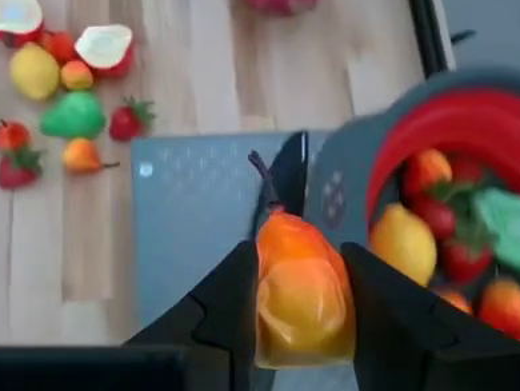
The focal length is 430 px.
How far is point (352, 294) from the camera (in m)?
0.09
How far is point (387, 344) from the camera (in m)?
0.07
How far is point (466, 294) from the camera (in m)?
0.30
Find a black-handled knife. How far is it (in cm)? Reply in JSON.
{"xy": [286, 172], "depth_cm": 29.9}
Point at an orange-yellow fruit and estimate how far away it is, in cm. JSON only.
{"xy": [298, 292], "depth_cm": 9.2}
